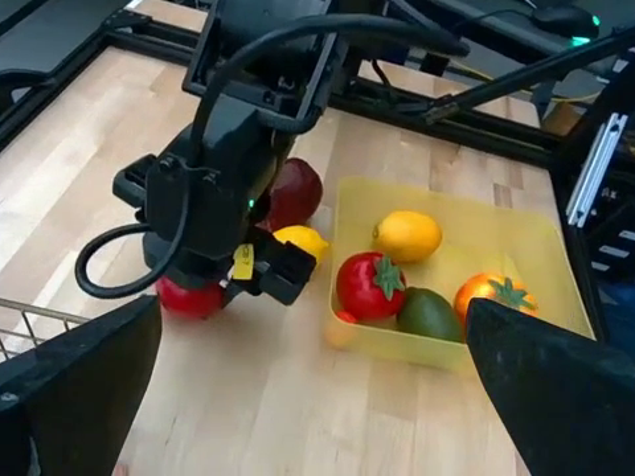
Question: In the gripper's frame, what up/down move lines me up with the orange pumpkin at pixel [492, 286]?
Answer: 0.13 meters down.

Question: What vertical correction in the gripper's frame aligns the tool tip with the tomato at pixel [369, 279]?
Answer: 0.11 meters down.

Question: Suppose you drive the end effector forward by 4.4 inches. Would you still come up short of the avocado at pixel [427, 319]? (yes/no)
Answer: Yes.

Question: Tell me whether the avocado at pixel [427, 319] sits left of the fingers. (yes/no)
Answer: No.

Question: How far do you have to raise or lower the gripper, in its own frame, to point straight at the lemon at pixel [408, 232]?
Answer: 0.09 meters down.

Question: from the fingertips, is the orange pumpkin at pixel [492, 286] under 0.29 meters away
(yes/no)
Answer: No.

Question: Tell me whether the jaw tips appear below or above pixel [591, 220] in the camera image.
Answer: Below.

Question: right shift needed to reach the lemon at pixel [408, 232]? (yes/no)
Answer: Yes.

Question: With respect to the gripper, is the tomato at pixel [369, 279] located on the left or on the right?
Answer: Right.

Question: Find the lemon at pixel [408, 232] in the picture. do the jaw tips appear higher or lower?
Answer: Lower.

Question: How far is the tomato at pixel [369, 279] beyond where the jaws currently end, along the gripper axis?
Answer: About 0.27 meters.

